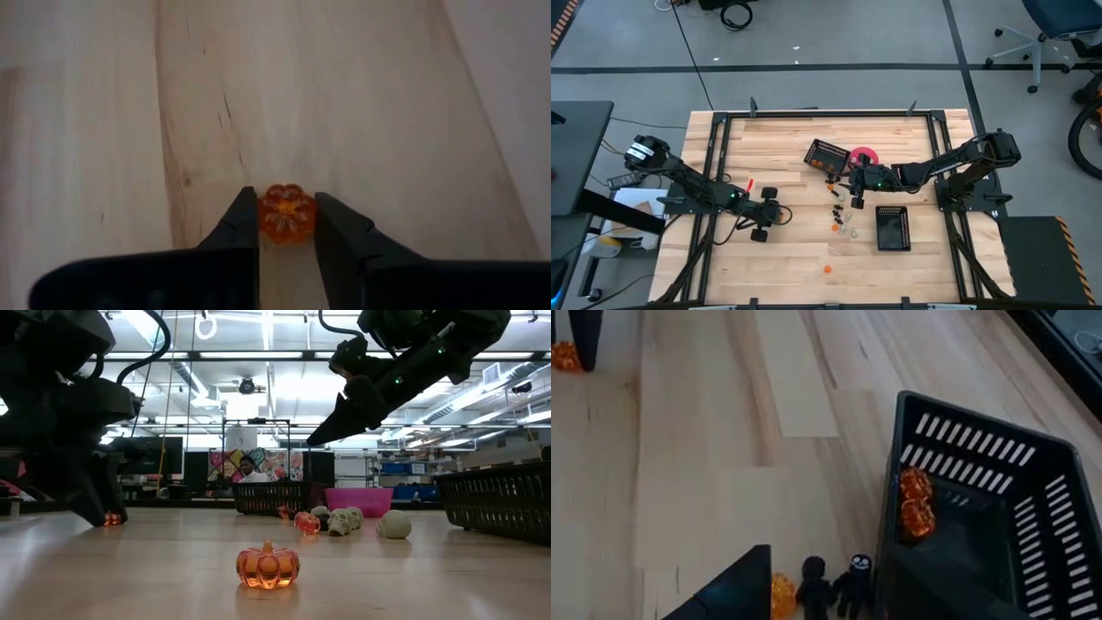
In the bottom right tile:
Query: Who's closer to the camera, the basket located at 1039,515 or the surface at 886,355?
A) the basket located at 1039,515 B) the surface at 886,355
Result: A) the basket located at 1039,515
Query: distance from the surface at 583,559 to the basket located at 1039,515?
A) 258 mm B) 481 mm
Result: A) 258 mm
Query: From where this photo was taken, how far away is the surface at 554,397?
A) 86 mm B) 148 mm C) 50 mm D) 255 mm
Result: D) 255 mm
